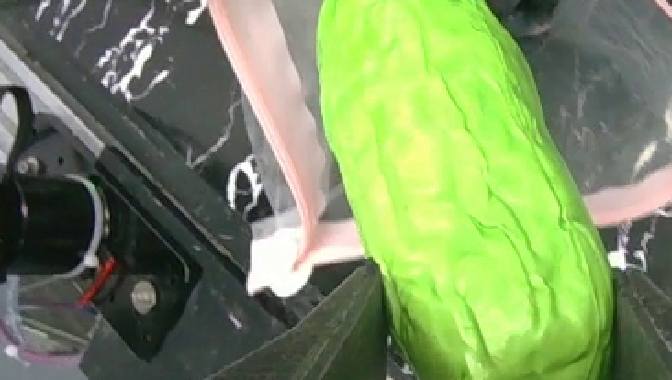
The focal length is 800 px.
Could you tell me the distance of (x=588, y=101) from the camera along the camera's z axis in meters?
0.335

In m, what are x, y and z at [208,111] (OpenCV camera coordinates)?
(-0.072, -0.047, 0.501)

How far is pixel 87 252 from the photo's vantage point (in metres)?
0.531

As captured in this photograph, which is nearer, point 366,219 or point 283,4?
point 366,219

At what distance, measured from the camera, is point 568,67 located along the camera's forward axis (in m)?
0.344

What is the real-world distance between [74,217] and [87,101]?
0.098 meters

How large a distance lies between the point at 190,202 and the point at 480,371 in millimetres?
401

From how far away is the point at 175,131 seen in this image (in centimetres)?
52.0

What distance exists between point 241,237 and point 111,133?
0.141m

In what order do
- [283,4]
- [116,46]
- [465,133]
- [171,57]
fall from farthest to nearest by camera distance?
[116,46], [171,57], [283,4], [465,133]

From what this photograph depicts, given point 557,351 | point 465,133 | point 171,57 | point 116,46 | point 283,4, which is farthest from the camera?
point 116,46

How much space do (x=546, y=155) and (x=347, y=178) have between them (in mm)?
38

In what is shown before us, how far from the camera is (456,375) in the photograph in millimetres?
124

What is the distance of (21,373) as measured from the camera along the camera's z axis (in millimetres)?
600

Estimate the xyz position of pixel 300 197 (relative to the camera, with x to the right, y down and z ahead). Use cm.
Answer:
(-0.9, 0.2, 22.7)

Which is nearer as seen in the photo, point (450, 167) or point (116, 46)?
point (450, 167)

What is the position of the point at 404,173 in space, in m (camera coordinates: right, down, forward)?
(0.013, -0.003, 0.142)

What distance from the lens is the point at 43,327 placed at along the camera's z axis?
0.588 m

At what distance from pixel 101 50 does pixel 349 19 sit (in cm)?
44.1

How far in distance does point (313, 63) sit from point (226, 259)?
0.925ft

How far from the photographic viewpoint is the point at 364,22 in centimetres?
16.3

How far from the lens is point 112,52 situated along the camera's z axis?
566mm

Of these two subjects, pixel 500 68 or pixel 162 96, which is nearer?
pixel 500 68
